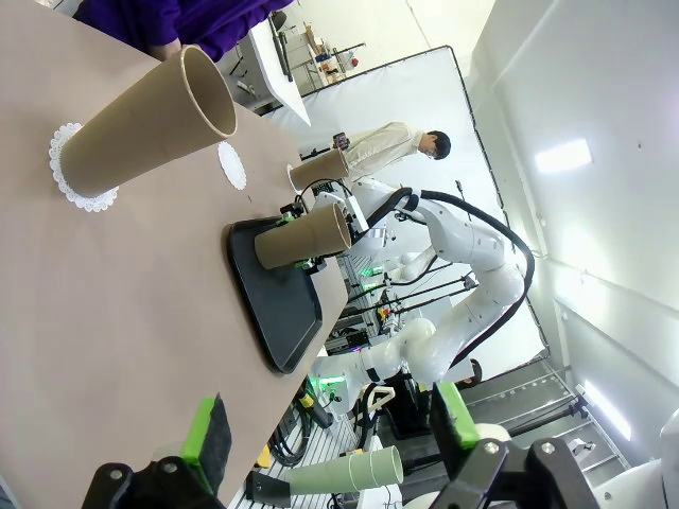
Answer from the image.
Can you tell me whether pixel 550,209 or pixel 611,418 is closer to the camera?
pixel 611,418

how far away is pixel 371,47 from the camera in this shot
(in cm)
450

Based on this photo, what's the distance between pixel 614,147 and pixel 371,47, in cm?
351

Pixel 366,158 from pixel 550,209, distance, in cm?
211

Next, the distance between pixel 131,189 and pixel 611,418. (in cm)
361

Determine whether pixel 91,144 or pixel 614,147 is closer to the camera.
pixel 91,144

